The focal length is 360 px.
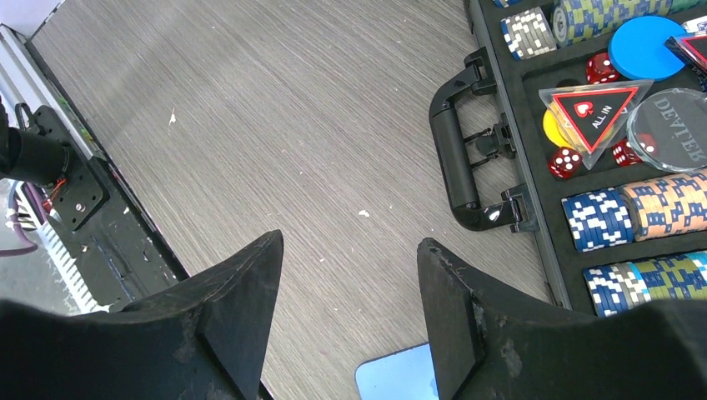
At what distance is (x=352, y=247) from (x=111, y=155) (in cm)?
35.6

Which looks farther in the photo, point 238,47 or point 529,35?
point 238,47

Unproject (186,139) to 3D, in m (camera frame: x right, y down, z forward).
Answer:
(-0.207, -0.075, 0.439)

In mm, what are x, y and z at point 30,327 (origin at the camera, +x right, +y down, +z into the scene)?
(-35, 13, 38)

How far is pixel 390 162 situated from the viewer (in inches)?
14.15

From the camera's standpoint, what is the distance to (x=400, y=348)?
1.071 feet

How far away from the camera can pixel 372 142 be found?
0.369 meters

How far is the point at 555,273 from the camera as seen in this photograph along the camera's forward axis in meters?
0.255

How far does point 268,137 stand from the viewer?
406 mm

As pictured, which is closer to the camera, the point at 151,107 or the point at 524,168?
the point at 524,168

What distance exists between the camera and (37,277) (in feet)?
1.528

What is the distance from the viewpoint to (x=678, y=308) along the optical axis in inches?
1.35

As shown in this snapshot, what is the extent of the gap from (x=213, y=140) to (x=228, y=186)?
0.206 feet

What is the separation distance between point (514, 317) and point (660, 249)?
248mm

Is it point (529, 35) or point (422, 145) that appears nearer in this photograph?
point (529, 35)

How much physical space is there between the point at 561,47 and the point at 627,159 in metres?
0.106

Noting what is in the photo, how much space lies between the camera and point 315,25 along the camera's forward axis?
0.414 meters

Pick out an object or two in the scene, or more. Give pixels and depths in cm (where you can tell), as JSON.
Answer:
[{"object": "plain blue disc", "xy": [640, 46], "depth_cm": 25.6}, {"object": "red triangular token", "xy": [596, 109], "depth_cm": 26.2}, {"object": "clear round disc", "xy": [677, 142]}, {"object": "carry handle", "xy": [458, 162], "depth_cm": 31.6}]
